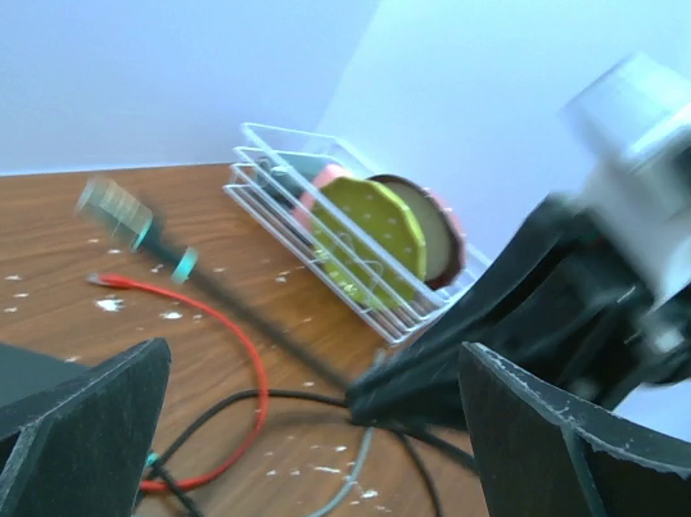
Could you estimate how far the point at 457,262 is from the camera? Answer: 754 mm.
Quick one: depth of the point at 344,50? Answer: 933 mm.
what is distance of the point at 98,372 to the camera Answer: 110 mm.
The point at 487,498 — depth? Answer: 118 mm.
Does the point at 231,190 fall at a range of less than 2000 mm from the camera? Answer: Yes.
